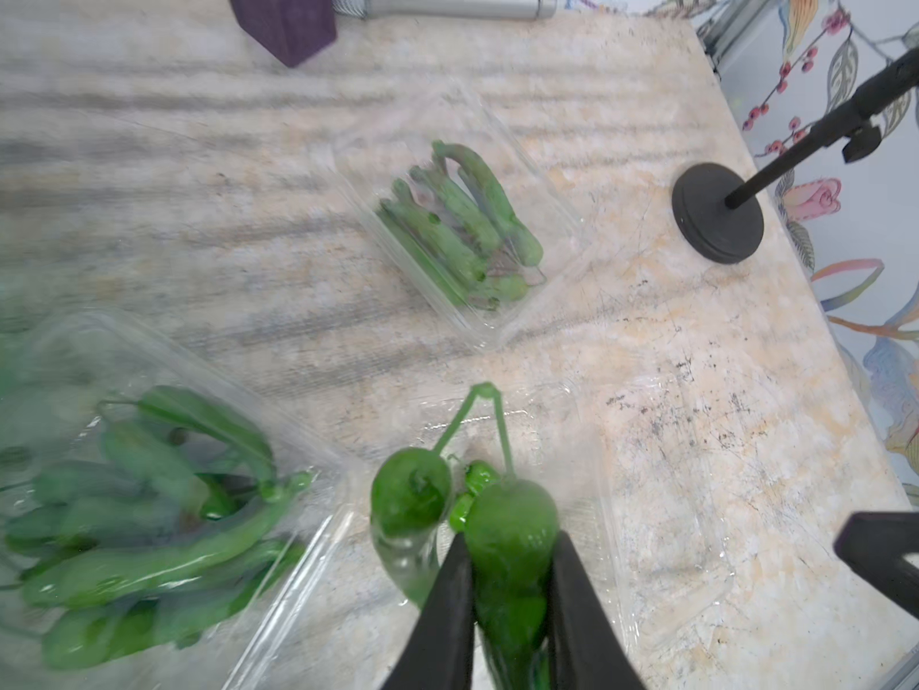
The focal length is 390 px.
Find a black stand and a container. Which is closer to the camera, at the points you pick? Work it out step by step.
Black stand: pixel (716, 207), depth ≈ 41.3 cm
Container: pixel (383, 147), depth ≈ 32.9 cm
Compare the depths: 32.9 < 41.3
Answer: container
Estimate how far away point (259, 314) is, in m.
0.267
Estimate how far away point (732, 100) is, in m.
0.566
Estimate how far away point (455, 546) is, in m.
0.086
